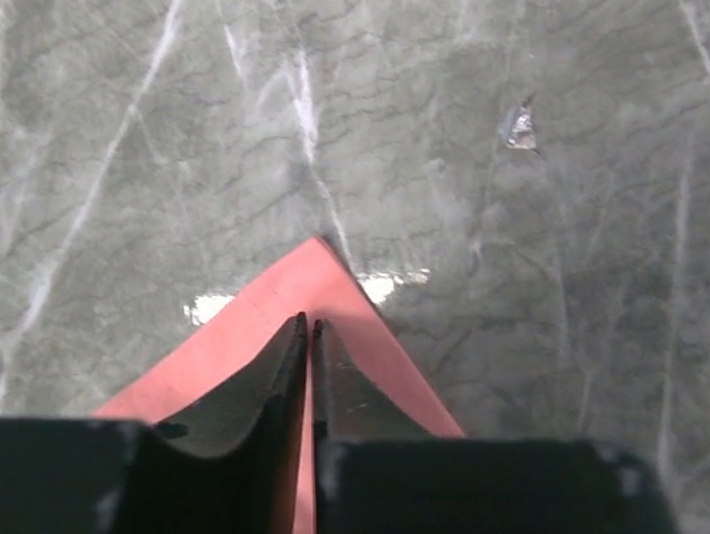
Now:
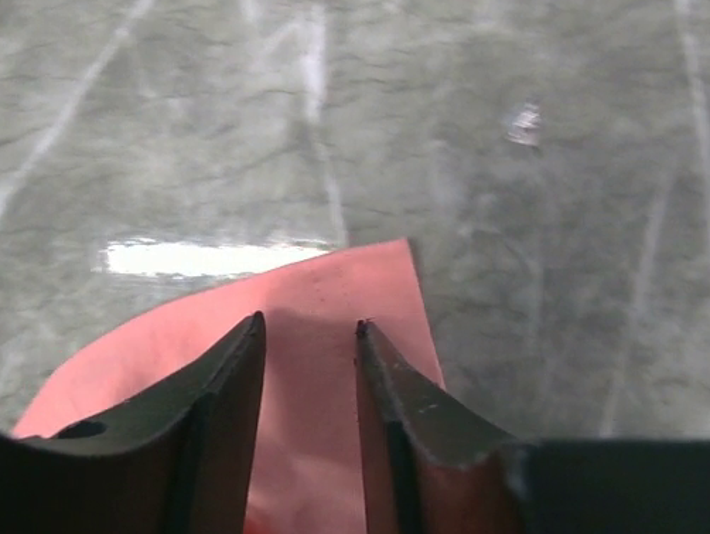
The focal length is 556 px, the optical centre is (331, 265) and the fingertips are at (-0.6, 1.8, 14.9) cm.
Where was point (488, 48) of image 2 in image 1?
[472, 60]
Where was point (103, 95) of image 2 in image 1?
[123, 168]
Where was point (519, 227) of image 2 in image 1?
[533, 234]
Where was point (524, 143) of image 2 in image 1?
[523, 148]
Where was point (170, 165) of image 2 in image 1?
[187, 223]
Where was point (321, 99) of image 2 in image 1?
[316, 139]
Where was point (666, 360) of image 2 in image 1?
out of view
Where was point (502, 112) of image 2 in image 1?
[497, 120]
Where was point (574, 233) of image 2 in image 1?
[593, 231]
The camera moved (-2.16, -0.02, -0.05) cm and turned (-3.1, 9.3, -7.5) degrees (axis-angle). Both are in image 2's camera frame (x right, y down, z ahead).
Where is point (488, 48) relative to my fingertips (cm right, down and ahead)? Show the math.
Match in image 1: (472, 60)
Lens distortion: small
Without the rotation = (472, 60) rotated by (3.1, -9.3, 7.5) degrees = (408, 46)
Parallax in x = 408 - 488 = -80 px
Pixels from centre = 408 - 331 = 77 px
Depth = (focal length * move right - pixels from centre * move ahead) / parallax = (556 * (-2.16) - 77 * (-0.05)) / (-80) = (-1200.96 - (-3.85)) / (-80) = -1197.11 / (-80) = 15.0 cm
Right of the camera = (x - centre x) * depth / focal length = (488 - 331) * 15.0 / 556 = 4.2 cm
Down from the camera = (y - centre y) * depth / focal length = (48 - 265) * 15.0 / 556 = -5.9 cm
From the fingertips = (right, down, depth) - fingertips = (4.2, -5.9, 15.0) - (-0.6, 1.8, 14.9) = (4.8, -7.7, 0.1) cm
Between the fingers? no
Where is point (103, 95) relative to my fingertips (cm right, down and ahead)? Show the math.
Match in image 1: (123, 168)
Lens distortion: small
Without the rotation = (123, 168) rotated by (3.1, -9.3, 7.5) degrees = (28, 93)
Parallax in x = 28 - 103 = -75 px
Pixels from centre = 28 - 331 = -303 px
Depth = (focal length * move right - pixels from centre * move ahead) / parallax = (556 * (-2.16) - (-303) * (-0.05)) / (-75) = (-1200.96 - 15.15) / (-75) = -1216.11 / (-75) = 16.2 cm
Right of the camera = (x - centre x) * depth / focal length = (103 - 331) * 16.2 / 556 = -6.6 cm
Down from the camera = (y - centre y) * depth / focal length = (95 - 265) * 16.2 / 556 = -5.0 cm
From the fingertips = (right, down, depth) - fingertips = (-6.6, -5.0, 16.2) - (-0.6, 1.8, 14.9) = (-6.0, -6.8, 1.3) cm
Between the fingers? no
